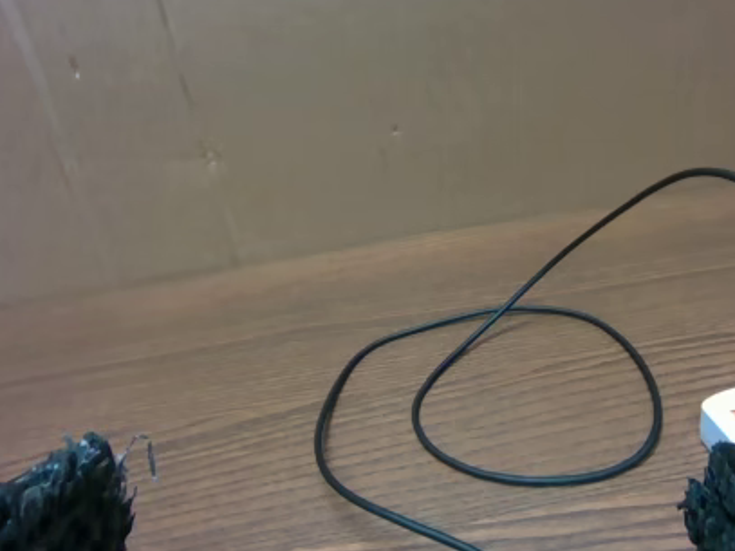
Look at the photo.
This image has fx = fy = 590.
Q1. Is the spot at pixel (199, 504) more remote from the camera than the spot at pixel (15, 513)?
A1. yes

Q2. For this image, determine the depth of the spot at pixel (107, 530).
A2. Close to 9.4 cm.

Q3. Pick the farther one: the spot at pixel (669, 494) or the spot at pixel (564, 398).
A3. The farther one is the spot at pixel (564, 398).

